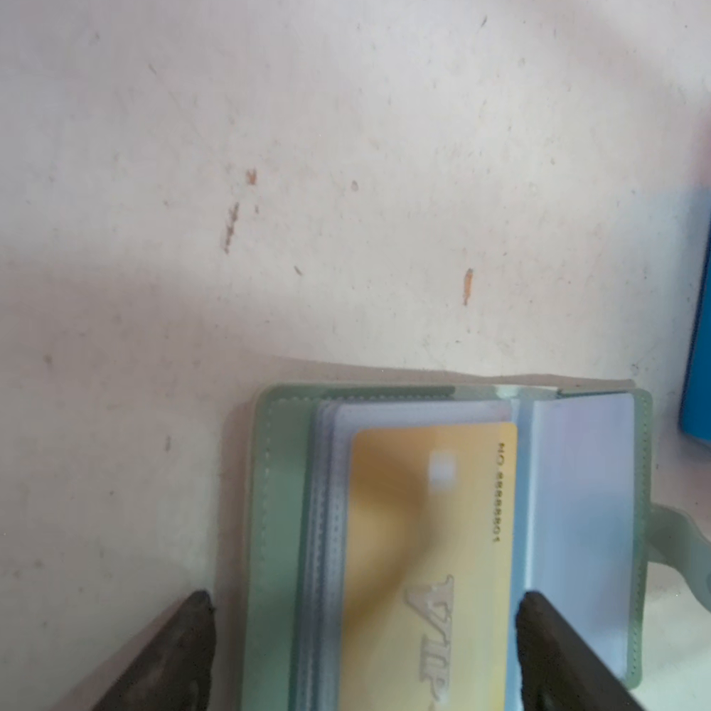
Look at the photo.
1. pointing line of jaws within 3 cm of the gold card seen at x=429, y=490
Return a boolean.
True
